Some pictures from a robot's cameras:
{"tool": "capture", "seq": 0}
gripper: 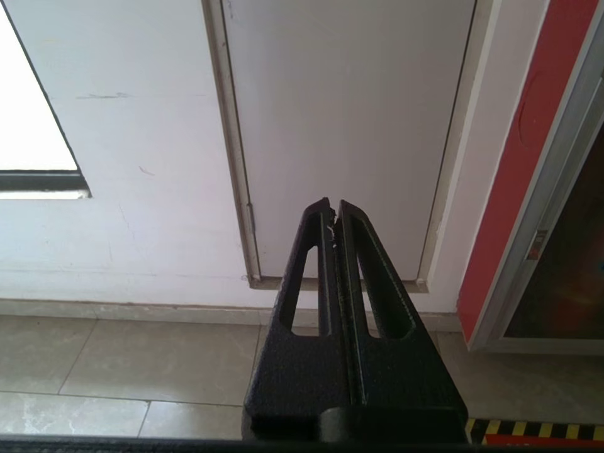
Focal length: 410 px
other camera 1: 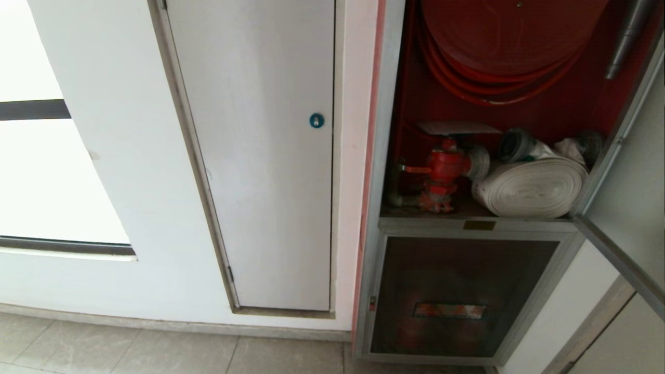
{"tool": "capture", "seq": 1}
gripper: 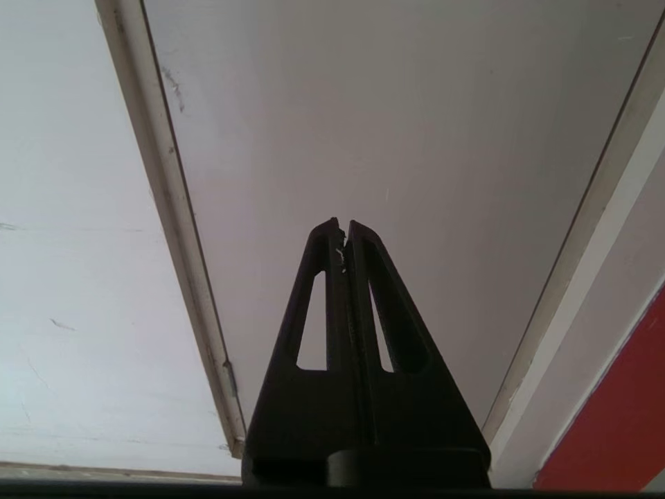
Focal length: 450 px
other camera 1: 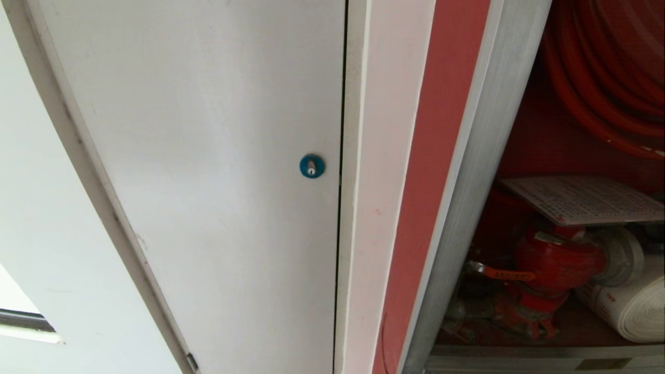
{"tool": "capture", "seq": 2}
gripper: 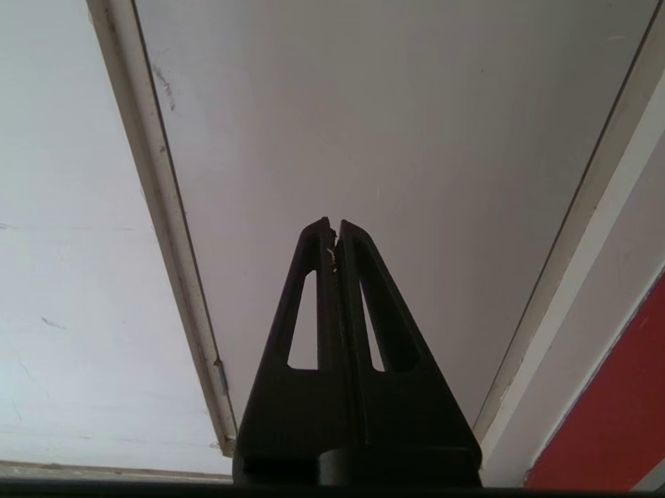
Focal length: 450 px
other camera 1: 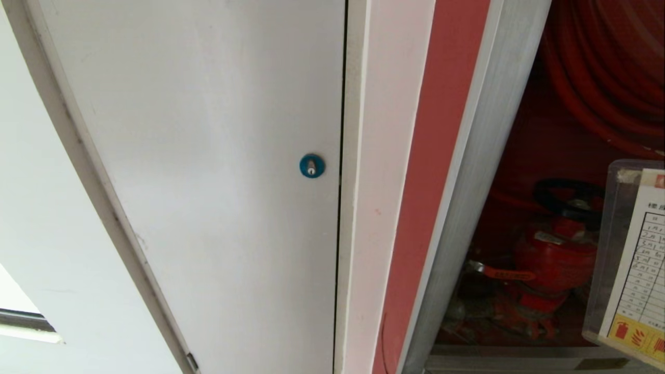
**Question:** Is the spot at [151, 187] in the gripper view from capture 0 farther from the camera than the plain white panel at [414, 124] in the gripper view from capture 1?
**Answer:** yep

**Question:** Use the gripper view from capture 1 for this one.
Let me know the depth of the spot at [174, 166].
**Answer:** 22.5 inches

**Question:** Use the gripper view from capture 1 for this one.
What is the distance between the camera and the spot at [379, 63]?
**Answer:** 19.1 inches

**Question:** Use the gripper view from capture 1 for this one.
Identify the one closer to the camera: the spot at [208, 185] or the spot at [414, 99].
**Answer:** the spot at [414, 99]

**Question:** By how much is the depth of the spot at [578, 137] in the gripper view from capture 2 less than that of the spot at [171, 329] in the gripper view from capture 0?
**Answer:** 36.0 inches

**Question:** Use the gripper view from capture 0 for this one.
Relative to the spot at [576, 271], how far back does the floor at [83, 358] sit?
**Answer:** 16.8 inches

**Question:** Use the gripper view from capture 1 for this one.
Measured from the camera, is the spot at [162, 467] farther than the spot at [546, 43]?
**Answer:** yep

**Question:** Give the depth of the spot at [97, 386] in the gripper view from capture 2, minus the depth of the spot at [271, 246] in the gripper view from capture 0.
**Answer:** -16.7 inches

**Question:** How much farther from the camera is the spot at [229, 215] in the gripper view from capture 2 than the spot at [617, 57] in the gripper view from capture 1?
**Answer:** 5.3 inches

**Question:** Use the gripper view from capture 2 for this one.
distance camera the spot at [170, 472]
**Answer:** 42.3 inches

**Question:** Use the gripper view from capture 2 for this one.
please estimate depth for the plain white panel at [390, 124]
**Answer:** 20.8 inches

